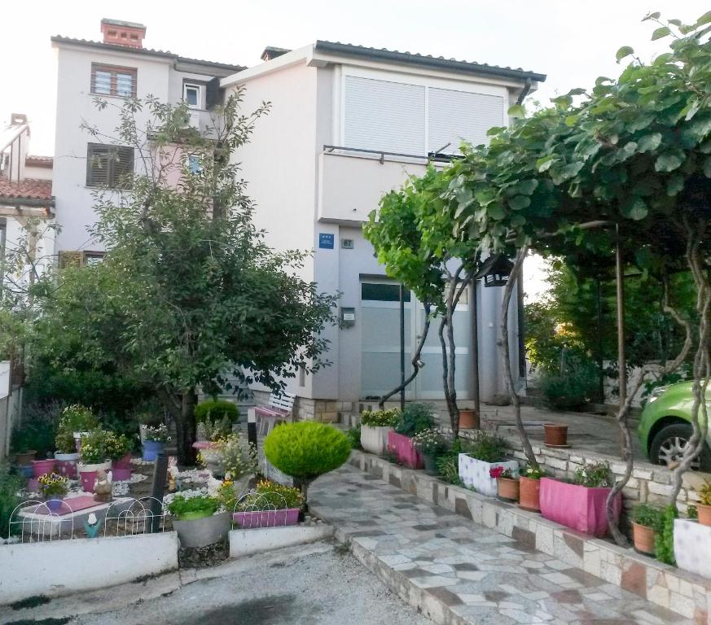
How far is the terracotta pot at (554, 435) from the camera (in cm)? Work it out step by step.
Edge pixels: (544, 435), (567, 435)
True span: about 24.1 cm
Span in pixels = 567 - 544 = 23 px
Focal length: about 660 px
Depth = focal length * true span / span in pixels = 660 * 24.1 / 23 = 691.6 cm
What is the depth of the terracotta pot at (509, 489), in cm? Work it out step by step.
Edge pixels: (507, 477), (507, 501)
True span: about 23.3 cm
Span in pixels = 501 - 477 = 24 px
Depth = focal length * true span / span in pixels = 660 * 23.3 / 24 = 640.8 cm
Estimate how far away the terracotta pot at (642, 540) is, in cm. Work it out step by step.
Edge pixels: (643, 524), (643, 554)
True span: about 21.4 cm
Span in pixels = 554 - 524 = 30 px
Depth = focal length * true span / span in pixels = 660 * 21.4 / 30 = 470.8 cm
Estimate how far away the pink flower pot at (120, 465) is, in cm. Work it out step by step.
Edge pixels: (126, 454), (126, 480)
True span: about 34.4 cm
Span in pixels = 480 - 454 = 26 px
Depth = focal length * true span / span in pixels = 660 * 34.4 / 26 = 873.2 cm
